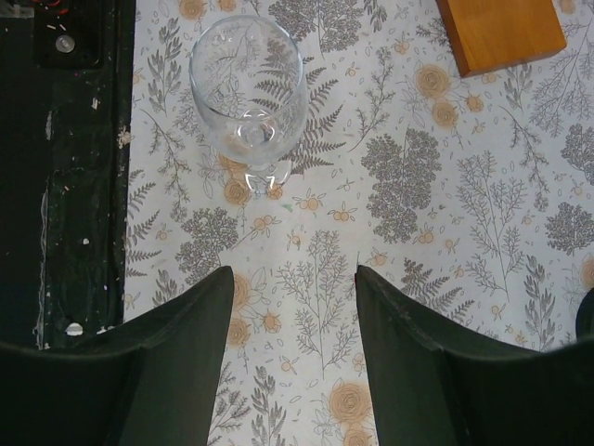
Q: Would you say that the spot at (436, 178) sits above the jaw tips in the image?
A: Yes.
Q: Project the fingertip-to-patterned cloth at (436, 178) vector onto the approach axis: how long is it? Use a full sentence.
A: The remaining forward travel before the fingers are even with the patterned cloth is 8.7 inches.
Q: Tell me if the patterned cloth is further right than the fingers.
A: Yes.
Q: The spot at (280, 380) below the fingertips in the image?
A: Yes.
